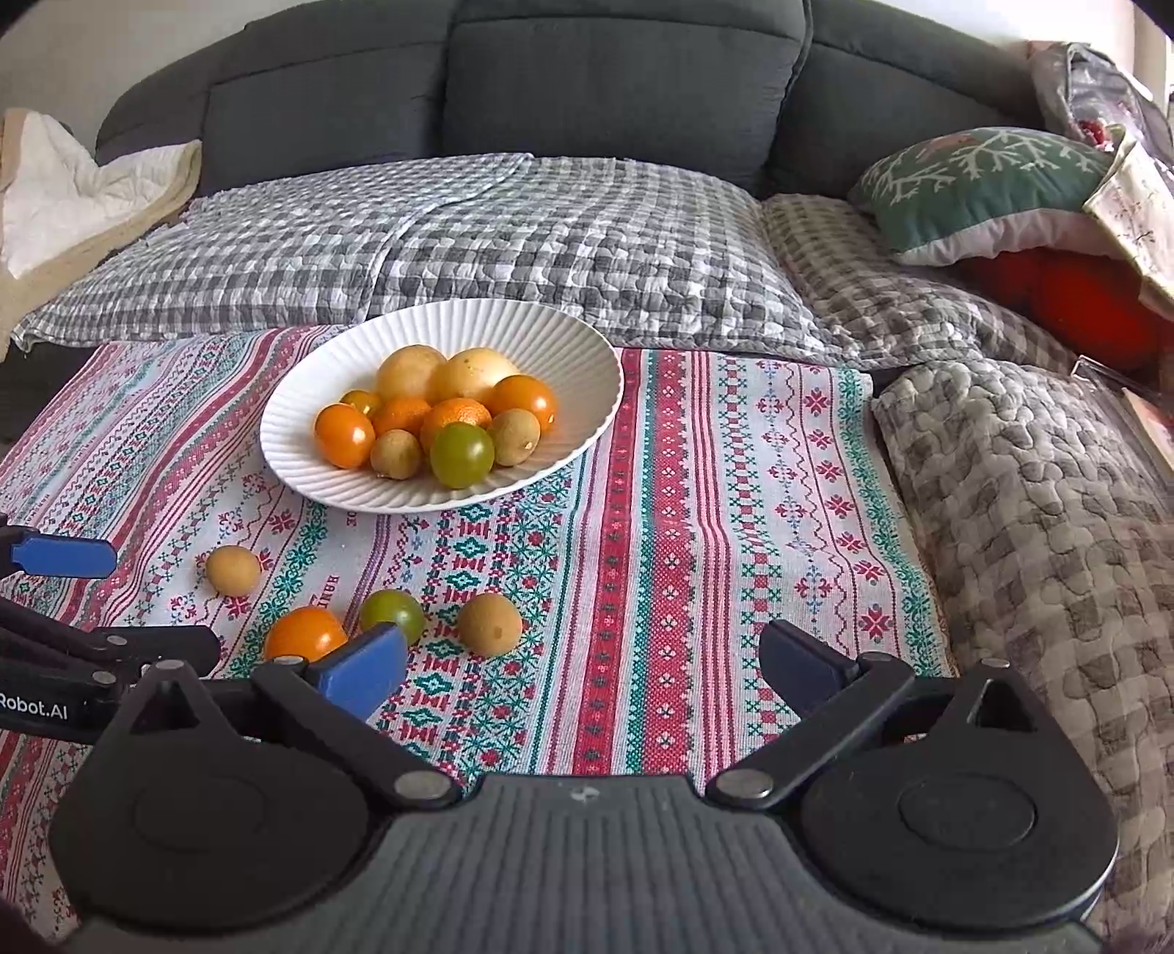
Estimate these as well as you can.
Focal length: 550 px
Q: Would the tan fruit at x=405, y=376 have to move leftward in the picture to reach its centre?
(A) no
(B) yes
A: A
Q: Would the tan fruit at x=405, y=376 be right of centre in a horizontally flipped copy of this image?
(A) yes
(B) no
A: A
